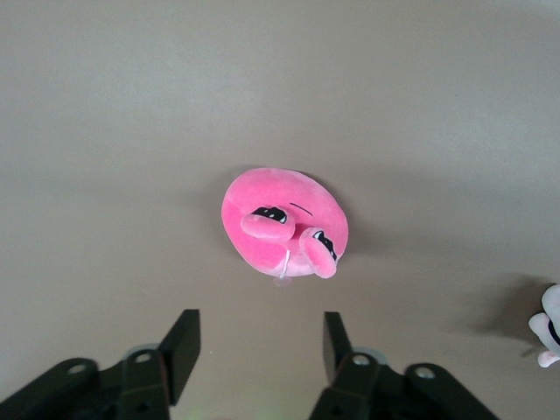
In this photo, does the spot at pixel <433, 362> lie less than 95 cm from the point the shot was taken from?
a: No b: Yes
b
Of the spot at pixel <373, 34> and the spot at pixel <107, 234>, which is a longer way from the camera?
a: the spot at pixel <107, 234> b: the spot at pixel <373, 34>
a
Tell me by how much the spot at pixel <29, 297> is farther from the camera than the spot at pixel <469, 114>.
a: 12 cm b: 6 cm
a
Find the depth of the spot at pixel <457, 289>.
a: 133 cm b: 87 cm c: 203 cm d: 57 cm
d
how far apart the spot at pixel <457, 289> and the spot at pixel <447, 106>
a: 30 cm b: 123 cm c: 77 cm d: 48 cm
a
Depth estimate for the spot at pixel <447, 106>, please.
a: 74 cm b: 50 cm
b
